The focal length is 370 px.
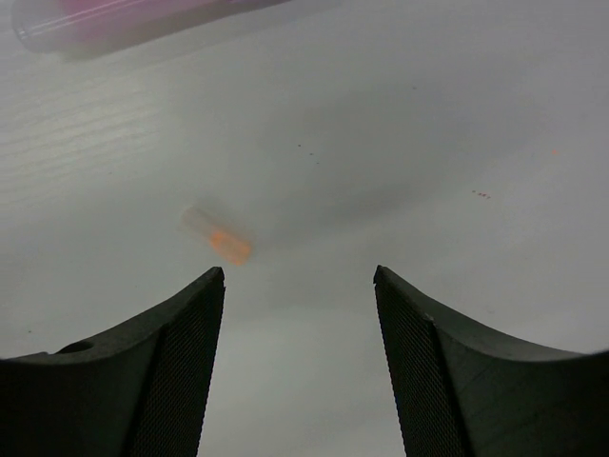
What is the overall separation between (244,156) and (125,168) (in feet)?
0.184

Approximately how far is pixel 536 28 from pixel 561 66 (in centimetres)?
2.8

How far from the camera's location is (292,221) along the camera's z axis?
206mm

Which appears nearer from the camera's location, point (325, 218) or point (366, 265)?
point (325, 218)

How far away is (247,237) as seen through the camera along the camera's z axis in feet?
0.676

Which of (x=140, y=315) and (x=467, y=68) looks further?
(x=467, y=68)

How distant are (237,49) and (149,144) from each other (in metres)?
0.058

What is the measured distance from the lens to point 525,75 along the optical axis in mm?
192

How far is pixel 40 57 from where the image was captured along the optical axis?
14.7cm

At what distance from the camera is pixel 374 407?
0.312 m

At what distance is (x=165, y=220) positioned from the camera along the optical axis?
0.628 ft

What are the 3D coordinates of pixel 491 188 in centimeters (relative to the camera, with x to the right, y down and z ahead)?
(11.4, -2.4, 22.3)

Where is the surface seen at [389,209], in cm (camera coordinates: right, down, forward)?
(5.0, -1.1, 21.6)

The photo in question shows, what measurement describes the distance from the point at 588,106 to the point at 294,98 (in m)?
0.169

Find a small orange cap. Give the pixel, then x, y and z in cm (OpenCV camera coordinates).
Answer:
(219, 237), at (-4.5, 0.4, 20.3)

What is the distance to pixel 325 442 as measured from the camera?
32.4 cm

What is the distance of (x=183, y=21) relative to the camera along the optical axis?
150 mm

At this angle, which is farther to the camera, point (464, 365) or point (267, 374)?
point (267, 374)
